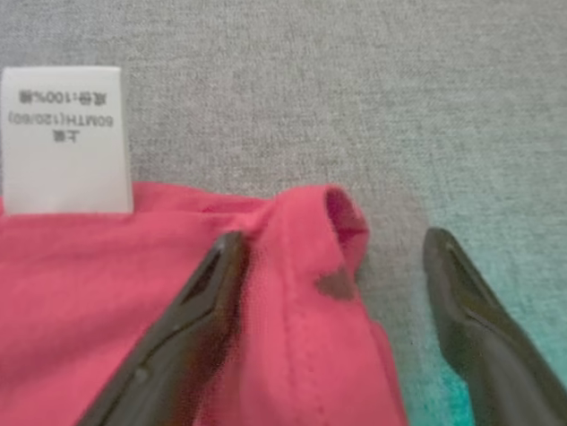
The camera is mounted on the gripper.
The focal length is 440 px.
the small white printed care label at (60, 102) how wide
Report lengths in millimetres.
About 26 mm.

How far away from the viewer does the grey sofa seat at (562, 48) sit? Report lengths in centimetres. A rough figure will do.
Somewhere near 14 cm.

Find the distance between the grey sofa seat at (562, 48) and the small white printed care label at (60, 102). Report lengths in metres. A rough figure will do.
Estimated: 0.14 m.

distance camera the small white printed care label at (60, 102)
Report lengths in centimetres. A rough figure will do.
The small white printed care label at (60, 102) sits about 9 cm away.

